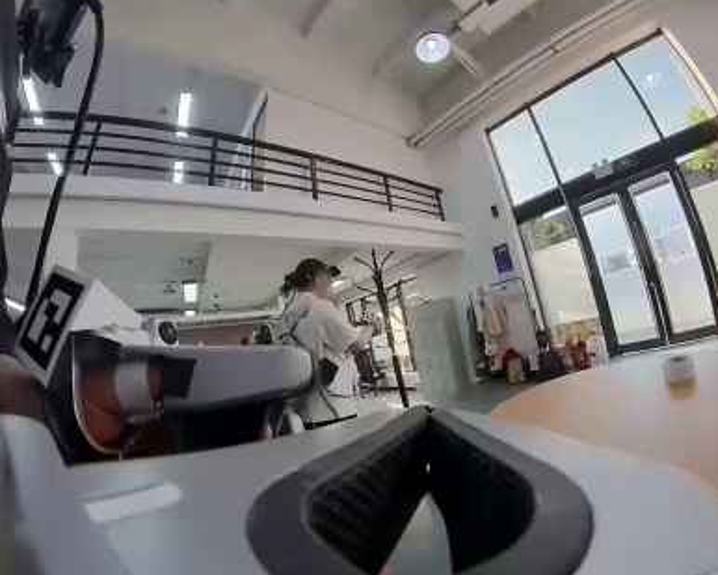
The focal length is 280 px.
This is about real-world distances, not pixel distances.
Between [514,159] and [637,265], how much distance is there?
268.4cm

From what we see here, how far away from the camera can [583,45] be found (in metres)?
2.535

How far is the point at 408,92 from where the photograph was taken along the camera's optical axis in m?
5.065

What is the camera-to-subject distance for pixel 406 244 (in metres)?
4.137

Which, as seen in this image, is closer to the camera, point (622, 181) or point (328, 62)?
point (622, 181)

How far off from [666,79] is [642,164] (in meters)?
1.435

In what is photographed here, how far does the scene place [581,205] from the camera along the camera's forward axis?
10.580ft

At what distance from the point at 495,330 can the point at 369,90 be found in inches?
194.71

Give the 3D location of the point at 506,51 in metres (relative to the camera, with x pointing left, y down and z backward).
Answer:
(-2.289, -4.093, -3.433)

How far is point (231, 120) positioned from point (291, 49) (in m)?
1.807

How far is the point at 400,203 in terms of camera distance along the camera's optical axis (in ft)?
15.380

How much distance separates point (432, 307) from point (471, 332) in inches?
33.19

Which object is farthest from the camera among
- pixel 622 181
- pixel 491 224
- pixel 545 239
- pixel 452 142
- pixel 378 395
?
pixel 378 395

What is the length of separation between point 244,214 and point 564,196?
4.380m

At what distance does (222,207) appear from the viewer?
2.924 metres

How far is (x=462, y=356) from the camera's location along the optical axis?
4794 millimetres

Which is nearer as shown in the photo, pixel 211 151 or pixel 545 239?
pixel 211 151

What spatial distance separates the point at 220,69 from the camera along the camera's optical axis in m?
3.756

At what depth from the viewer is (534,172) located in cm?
376.3

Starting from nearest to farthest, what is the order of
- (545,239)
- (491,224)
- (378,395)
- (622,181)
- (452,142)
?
(622,181)
(545,239)
(491,224)
(452,142)
(378,395)

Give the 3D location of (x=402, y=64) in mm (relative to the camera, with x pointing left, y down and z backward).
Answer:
(-603, -4152, -4349)

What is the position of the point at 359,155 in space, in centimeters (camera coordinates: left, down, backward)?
(5.1, -223.1, -455.2)

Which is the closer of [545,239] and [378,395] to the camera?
[545,239]
